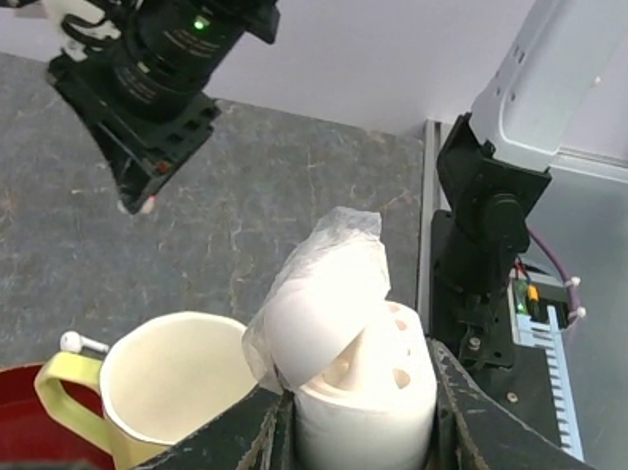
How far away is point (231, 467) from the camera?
78 millimetres

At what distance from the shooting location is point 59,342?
1.505 ft

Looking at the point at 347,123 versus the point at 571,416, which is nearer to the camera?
the point at 571,416

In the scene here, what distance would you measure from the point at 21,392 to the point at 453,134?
14.02 inches

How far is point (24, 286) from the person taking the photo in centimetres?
49.7

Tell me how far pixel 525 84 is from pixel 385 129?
1.328 feet

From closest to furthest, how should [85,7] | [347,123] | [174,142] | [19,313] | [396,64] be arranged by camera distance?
[85,7] < [174,142] < [19,313] < [396,64] < [347,123]

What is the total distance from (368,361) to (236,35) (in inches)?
12.45

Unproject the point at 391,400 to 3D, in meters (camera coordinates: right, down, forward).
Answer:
(0.012, 0.026, 0.095)

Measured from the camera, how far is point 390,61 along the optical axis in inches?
30.09

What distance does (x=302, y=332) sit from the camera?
0.332 ft

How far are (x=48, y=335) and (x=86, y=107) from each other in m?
0.17

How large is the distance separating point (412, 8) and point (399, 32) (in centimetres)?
3.1

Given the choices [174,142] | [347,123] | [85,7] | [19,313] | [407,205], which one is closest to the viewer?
[85,7]

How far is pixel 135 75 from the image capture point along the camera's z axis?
1.306 ft

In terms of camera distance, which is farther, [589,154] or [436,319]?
[589,154]

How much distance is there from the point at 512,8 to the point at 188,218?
435 millimetres

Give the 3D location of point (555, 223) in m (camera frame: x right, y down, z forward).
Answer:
(0.263, -0.013, 0.657)

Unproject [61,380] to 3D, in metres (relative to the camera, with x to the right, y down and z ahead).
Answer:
(-0.134, 0.078, 0.341)

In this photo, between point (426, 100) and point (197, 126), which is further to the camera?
point (426, 100)

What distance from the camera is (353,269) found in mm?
107

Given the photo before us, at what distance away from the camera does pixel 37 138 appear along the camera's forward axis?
2.159 ft

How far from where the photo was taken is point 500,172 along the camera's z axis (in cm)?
44.6
